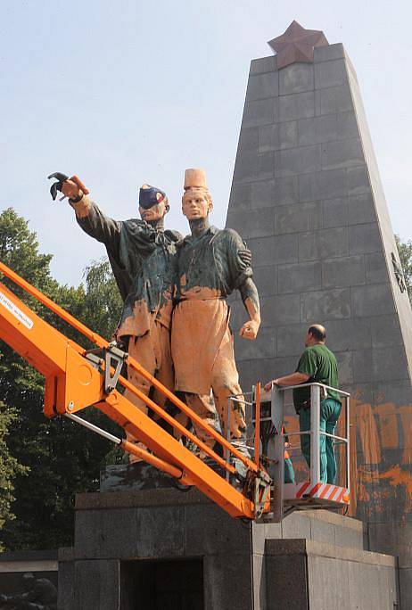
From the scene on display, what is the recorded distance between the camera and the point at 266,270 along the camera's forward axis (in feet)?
49.6

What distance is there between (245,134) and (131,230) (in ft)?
18.9

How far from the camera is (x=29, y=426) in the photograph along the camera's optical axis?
28.9 meters

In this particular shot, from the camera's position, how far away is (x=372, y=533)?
13.2 m

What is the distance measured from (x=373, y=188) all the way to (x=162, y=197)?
4.95 meters

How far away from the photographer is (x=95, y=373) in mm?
7234

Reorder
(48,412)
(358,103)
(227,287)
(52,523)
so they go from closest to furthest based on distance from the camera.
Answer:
(48,412), (227,287), (358,103), (52,523)

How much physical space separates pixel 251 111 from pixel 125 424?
9798 millimetres

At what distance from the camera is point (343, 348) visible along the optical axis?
1421cm

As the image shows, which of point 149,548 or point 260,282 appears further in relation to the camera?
point 260,282

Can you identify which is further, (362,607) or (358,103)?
(358,103)

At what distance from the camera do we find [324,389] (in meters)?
8.57

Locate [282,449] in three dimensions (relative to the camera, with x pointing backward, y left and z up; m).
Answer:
(-8.61, -0.71, -1.34)

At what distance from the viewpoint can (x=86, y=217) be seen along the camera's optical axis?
10562 millimetres

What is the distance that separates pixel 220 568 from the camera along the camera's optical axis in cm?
854

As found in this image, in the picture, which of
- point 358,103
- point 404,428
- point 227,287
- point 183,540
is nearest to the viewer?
point 183,540

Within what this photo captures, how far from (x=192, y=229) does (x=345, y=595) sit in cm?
442

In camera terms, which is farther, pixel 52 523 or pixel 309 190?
pixel 52 523

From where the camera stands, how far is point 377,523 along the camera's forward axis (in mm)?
13234

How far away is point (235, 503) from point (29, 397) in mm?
21784

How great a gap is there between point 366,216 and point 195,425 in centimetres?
601

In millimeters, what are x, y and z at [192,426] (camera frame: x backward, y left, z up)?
(-10359, 154, -1359)

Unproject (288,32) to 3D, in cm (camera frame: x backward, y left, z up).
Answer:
(-1641, -146, 482)
